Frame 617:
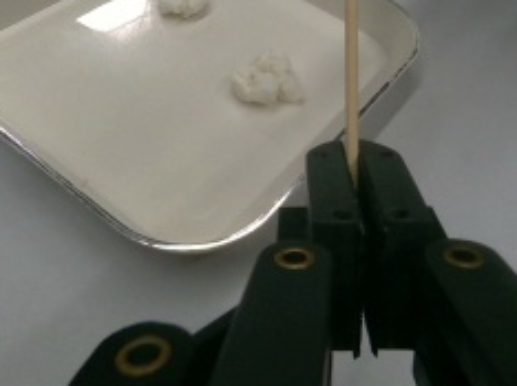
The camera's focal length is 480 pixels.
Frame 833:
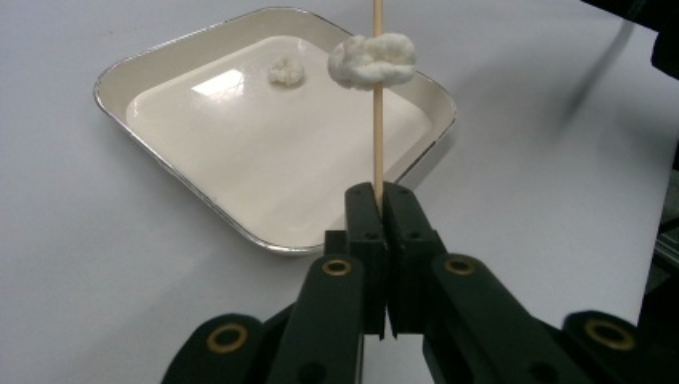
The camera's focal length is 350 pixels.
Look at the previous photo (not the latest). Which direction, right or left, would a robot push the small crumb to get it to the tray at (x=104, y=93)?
left
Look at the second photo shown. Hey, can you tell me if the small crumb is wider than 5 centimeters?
no
